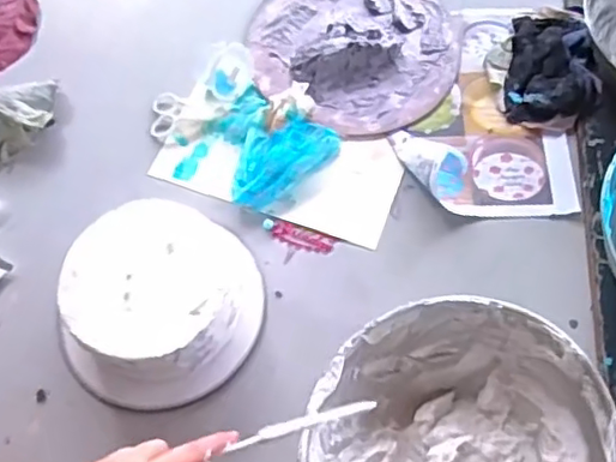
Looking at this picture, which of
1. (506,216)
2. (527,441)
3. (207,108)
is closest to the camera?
(527,441)

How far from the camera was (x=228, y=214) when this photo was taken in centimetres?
72.6

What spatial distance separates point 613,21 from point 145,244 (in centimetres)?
56.5

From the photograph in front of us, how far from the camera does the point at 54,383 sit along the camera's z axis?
675 millimetres

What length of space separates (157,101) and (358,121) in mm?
225

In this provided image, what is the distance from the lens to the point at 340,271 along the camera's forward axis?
0.70 metres

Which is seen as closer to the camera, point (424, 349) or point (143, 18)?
point (424, 349)

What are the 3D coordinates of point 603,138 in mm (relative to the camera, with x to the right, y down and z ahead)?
(319, -99, 736)

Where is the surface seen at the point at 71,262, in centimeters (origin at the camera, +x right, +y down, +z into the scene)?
(-20.6, 2.7, 63.4)

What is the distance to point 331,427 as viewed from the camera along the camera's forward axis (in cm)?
60.9

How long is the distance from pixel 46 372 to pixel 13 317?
0.07 metres

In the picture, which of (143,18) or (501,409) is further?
(143,18)

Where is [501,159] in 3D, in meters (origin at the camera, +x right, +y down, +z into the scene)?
(0.208, -0.077, 0.742)

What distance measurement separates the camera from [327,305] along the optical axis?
2.265ft

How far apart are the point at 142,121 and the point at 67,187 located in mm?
105

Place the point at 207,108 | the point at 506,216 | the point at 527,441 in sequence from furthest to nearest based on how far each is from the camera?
the point at 207,108
the point at 506,216
the point at 527,441

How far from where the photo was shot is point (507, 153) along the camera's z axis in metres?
0.75

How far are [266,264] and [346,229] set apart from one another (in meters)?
0.09

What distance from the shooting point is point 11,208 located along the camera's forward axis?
74.7 centimetres

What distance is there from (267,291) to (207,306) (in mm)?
96

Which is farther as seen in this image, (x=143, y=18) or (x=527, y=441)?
(x=143, y=18)

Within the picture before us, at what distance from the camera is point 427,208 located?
28.31 inches

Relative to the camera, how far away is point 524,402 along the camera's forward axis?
0.61 metres
